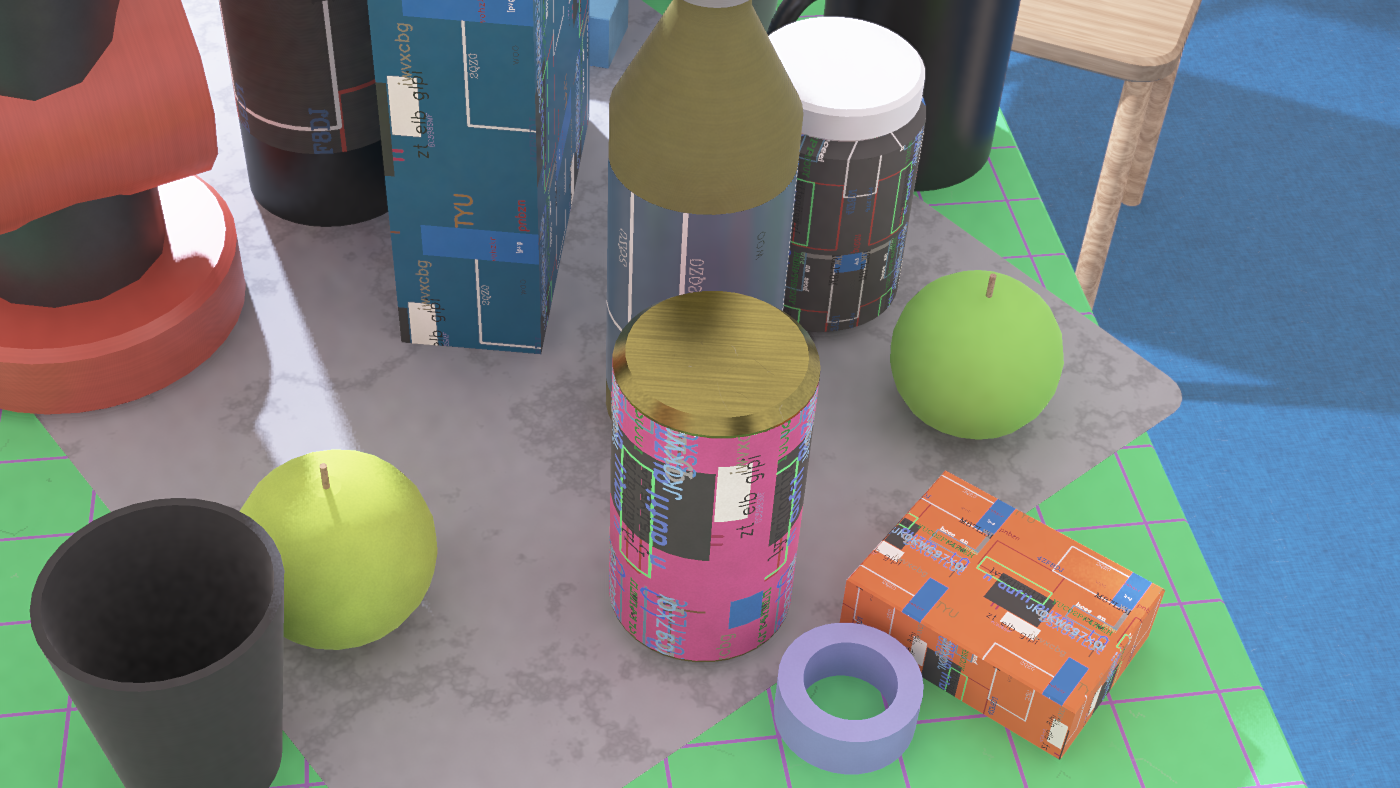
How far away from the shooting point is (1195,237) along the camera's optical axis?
227.6 cm

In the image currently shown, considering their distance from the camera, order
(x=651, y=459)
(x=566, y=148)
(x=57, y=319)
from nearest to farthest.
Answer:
(x=651, y=459) < (x=57, y=319) < (x=566, y=148)

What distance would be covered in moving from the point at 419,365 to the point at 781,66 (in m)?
0.21

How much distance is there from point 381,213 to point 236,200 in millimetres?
66

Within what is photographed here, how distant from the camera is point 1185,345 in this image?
2130 millimetres

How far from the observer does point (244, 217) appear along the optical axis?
787 millimetres

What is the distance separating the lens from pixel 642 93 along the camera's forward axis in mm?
597

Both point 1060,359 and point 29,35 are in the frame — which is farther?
point 1060,359

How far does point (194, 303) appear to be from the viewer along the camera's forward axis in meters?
0.70

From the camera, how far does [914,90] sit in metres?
0.68

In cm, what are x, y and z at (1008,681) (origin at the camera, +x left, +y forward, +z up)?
(-10.3, 59.7, -9.6)

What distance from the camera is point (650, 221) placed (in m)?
0.62

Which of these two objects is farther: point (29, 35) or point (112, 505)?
point (112, 505)

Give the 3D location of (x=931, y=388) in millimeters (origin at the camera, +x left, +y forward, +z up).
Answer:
(-88, 677, 2)

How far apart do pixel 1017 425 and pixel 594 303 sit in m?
0.19

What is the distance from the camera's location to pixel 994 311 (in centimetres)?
67.3

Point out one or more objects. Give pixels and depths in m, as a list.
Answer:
- box (1004, 611): 0.613 m
- jar (850, 167): 0.682 m

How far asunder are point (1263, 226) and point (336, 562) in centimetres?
193.3
